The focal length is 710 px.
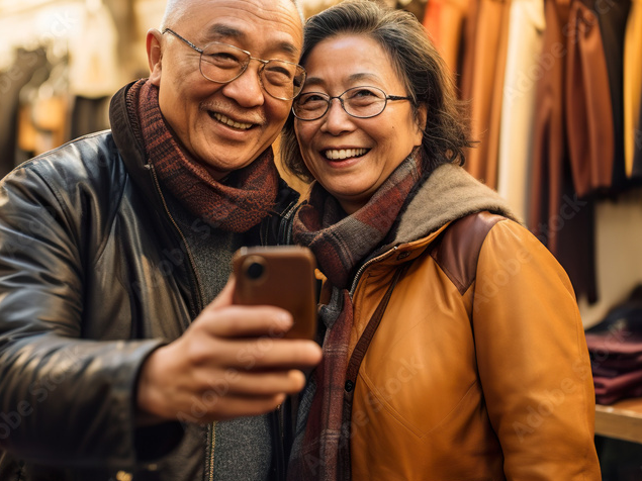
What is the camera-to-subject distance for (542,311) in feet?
4.60

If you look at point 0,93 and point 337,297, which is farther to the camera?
point 0,93

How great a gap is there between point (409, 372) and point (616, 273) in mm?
1636

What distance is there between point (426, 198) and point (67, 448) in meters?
0.94

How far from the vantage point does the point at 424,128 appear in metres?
1.75

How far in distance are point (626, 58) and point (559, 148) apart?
376mm

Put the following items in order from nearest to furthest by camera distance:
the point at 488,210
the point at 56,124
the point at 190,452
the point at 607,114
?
the point at 190,452, the point at 488,210, the point at 607,114, the point at 56,124

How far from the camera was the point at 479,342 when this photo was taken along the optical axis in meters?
1.43

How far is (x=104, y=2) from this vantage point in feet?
15.6

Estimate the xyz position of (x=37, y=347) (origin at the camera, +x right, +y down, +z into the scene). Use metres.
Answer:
(-0.39, 0.15, 0.95)

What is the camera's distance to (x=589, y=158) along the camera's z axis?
8.61ft

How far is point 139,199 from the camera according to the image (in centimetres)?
137

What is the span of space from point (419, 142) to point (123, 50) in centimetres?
371

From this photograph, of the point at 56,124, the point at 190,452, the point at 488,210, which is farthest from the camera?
the point at 56,124

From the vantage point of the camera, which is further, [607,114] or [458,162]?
[607,114]

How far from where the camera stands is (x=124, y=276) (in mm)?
1288

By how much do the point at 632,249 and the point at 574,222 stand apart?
0.88 feet

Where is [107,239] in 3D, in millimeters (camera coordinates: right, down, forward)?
(-393, -1, 1290)

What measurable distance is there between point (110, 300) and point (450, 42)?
2134 mm

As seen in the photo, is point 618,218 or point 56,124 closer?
point 618,218

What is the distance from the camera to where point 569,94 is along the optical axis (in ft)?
8.71

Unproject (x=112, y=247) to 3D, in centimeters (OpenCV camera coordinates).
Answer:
(-38, 1, 129)

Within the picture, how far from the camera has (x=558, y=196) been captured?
269 centimetres
